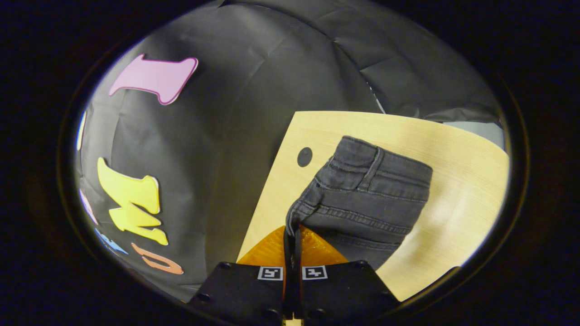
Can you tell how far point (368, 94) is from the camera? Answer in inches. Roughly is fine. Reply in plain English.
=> The depth of point (368, 94) is 23 inches.
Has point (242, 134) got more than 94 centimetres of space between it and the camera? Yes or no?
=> no
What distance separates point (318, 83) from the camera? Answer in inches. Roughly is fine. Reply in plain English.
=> From where the picture was taken, point (318, 83) is about 18 inches away.
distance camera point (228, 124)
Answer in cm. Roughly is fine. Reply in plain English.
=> In camera coordinates, point (228, 124) has a depth of 39 centimetres.
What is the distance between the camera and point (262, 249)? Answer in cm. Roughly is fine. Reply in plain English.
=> Looking through the camera, point (262, 249) is about 9 centimetres away.
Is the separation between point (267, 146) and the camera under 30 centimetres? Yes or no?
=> no
